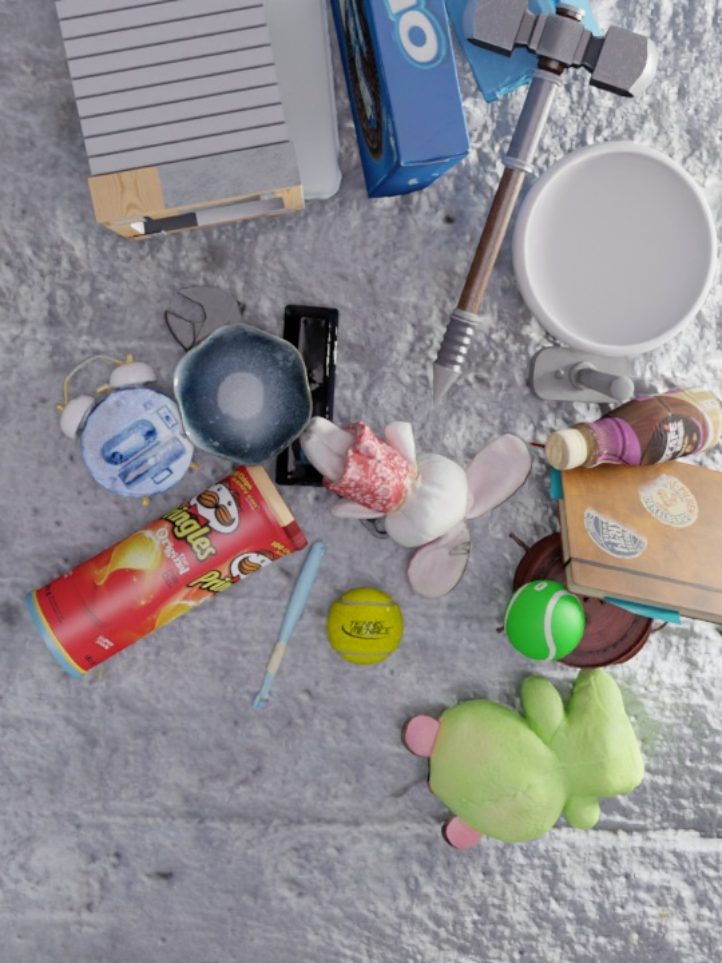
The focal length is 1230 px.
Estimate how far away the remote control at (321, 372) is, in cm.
101.6
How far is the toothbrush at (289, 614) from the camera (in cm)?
105.2
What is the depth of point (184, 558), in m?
0.95
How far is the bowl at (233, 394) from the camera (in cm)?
98.4
